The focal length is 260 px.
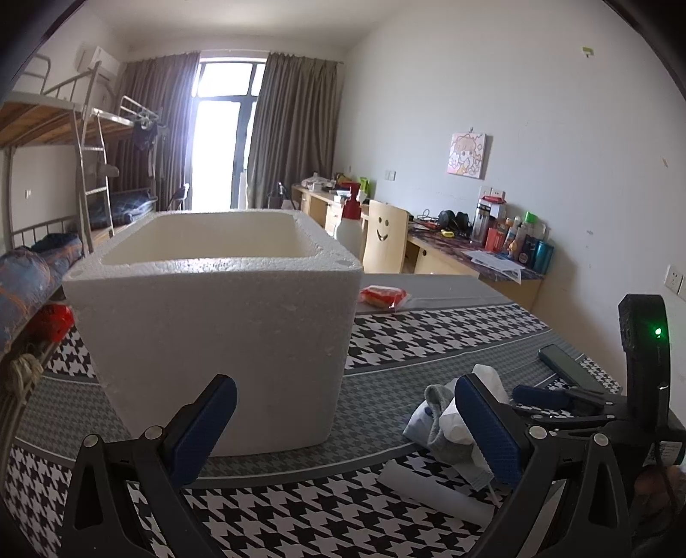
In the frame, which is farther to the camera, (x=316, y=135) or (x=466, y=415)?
(x=316, y=135)

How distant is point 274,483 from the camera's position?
16.4cm

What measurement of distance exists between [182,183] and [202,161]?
16.95 inches

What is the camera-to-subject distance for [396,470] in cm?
17.7

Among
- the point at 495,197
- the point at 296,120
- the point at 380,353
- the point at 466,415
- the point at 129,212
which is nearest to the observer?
the point at 466,415

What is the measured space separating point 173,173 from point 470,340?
3.785 metres

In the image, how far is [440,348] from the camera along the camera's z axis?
1.199ft

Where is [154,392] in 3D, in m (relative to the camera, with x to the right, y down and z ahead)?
(-0.116, 0.057, 0.123)

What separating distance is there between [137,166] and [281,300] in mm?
4012

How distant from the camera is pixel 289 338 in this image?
0.138 meters

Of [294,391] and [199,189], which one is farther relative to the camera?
[199,189]

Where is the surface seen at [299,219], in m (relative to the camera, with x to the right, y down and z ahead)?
(-0.042, -0.075, 0.237)

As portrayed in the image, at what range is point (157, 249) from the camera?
20.2cm

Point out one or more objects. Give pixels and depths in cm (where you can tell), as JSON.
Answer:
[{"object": "bunk bed", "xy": [56, 141]}, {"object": "smiley-face chair", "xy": [386, 236], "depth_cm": 124.9}, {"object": "cluttered desk", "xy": [471, 253]}, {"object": "white foam box", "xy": [214, 335], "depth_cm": 12.1}]

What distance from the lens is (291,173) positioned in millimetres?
3378

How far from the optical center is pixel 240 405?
15.0cm

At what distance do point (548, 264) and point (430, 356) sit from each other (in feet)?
3.563

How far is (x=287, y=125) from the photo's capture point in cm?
302.3
